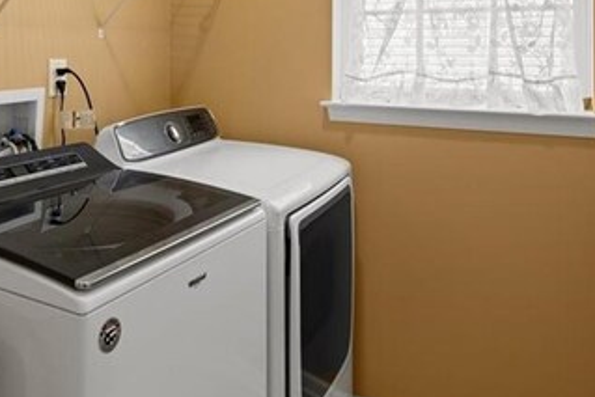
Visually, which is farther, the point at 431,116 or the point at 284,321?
the point at 431,116

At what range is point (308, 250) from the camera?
179 centimetres

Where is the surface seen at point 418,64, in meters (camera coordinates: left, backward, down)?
(-0.41, -2.17, -0.47)

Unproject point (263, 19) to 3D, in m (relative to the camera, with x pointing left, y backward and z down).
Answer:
(0.14, -2.37, -0.71)

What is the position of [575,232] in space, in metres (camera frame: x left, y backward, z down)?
(-0.86, -2.10, 0.09)

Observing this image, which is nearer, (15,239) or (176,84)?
(15,239)

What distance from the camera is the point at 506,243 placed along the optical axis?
2.19 m

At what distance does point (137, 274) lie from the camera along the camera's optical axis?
1.14 m

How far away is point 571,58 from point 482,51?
0.84 ft

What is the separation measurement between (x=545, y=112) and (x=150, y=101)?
4.70ft

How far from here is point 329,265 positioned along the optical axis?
197cm

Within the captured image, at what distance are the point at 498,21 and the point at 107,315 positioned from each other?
159 cm

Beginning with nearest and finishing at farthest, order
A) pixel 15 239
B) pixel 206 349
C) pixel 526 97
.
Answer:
pixel 15 239 → pixel 206 349 → pixel 526 97

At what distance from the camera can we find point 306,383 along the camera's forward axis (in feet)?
6.11

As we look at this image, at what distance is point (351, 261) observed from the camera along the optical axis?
221 centimetres

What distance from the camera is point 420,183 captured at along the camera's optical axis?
2.26m

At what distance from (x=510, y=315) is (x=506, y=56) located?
863 millimetres

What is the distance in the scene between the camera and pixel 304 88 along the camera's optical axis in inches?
92.5

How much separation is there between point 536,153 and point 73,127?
1.51 meters

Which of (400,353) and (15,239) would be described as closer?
(15,239)

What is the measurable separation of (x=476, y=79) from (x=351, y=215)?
0.61 meters

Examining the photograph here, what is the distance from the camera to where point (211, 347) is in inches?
55.2

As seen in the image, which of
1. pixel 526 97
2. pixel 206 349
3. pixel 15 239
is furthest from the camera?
pixel 526 97
